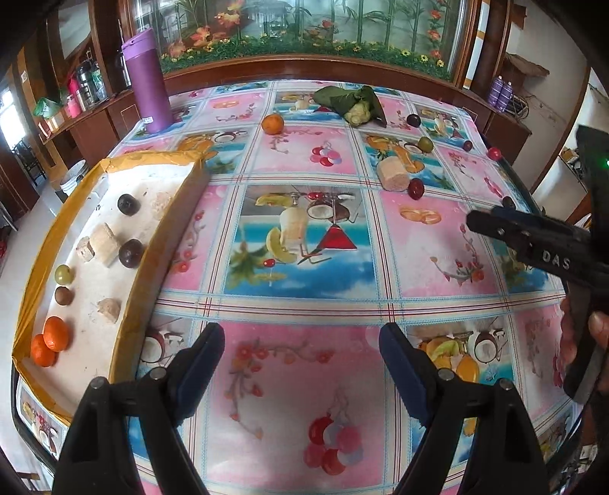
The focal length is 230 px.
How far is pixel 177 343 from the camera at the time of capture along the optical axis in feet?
0.502

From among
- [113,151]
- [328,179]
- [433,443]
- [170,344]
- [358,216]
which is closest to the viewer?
[433,443]

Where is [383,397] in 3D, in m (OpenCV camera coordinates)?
(0.058, 0.094, 0.136)

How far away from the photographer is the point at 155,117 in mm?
311

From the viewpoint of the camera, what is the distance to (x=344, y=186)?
241 millimetres

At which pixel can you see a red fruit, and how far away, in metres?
[415,188], 0.225 metres

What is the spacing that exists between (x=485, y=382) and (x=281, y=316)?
187mm

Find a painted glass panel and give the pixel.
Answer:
(304, 34)

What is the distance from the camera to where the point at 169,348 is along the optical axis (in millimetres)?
150

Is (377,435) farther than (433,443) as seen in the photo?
Yes

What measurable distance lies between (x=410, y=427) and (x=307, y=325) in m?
0.111

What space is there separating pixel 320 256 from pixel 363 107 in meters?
0.271

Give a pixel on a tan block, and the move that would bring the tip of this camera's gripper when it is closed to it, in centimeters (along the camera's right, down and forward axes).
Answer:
(394, 173), offset (9.8, -12.7, 8.8)

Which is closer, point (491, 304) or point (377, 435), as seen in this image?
point (377, 435)

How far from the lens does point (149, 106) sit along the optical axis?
0.288 m

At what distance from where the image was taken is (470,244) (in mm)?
207

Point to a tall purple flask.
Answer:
(147, 82)

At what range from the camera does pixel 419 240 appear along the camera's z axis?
20.7 cm

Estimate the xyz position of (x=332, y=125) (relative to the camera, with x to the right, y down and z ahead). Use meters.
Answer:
(0.050, -0.217, 0.323)

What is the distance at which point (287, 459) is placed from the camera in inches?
4.45

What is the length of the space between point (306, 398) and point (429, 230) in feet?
0.637

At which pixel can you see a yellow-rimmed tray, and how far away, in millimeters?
(167, 236), 173 millimeters
